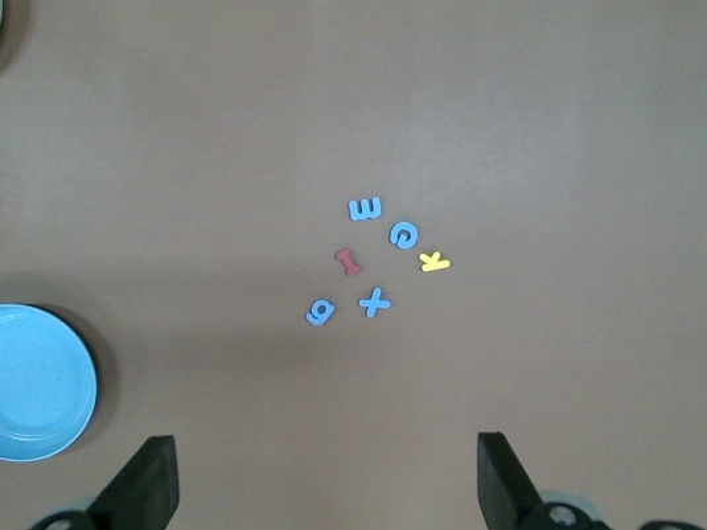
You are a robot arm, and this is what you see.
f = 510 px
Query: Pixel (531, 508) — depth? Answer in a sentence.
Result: The distance between the lens and pixel (531, 508) is 0.112 m.
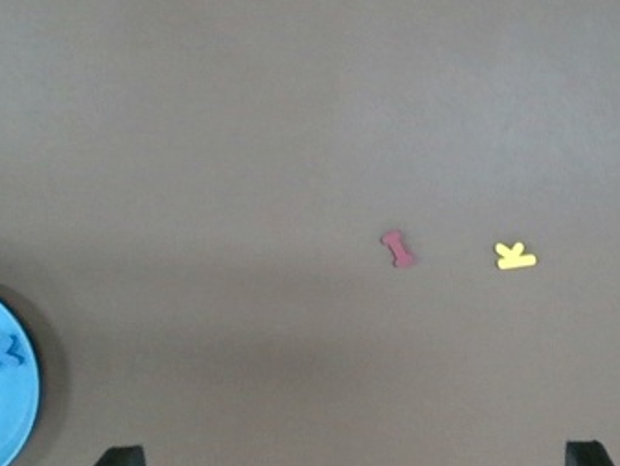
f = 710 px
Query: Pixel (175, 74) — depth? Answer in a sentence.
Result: The distance between the lens and pixel (175, 74) is 0.644 m.
